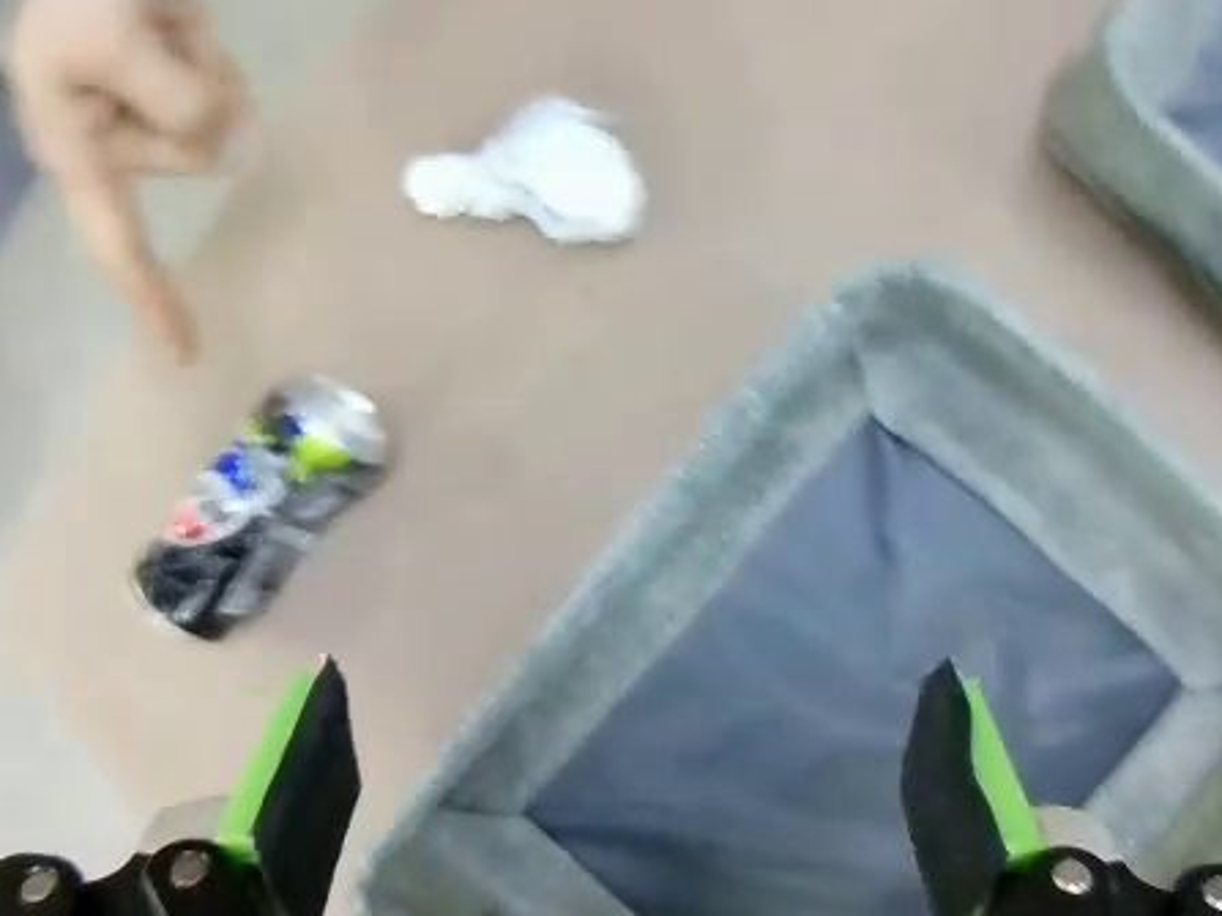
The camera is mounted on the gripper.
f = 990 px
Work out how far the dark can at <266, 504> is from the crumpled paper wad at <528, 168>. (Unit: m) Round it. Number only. 0.16
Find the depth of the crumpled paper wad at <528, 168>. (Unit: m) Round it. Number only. 0.36
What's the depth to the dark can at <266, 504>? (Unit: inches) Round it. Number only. 14
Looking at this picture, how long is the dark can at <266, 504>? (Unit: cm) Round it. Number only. 12
